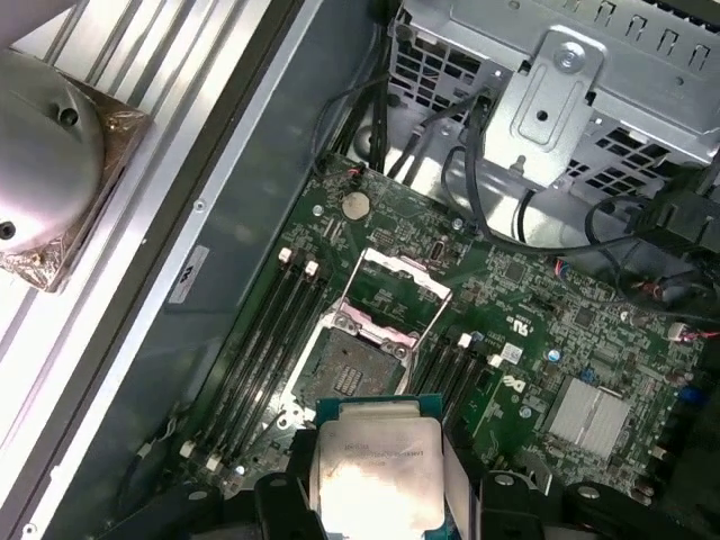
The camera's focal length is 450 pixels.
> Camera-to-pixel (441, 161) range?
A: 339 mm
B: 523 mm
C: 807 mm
A
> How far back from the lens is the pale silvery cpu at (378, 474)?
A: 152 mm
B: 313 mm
A
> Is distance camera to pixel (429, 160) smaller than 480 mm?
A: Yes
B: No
A
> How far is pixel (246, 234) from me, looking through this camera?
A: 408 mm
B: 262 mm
B
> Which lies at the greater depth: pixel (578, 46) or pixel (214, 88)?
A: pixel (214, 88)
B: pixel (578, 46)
A
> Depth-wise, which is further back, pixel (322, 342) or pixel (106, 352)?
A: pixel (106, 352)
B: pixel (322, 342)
B
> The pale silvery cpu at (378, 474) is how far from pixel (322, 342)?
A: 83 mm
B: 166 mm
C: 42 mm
B
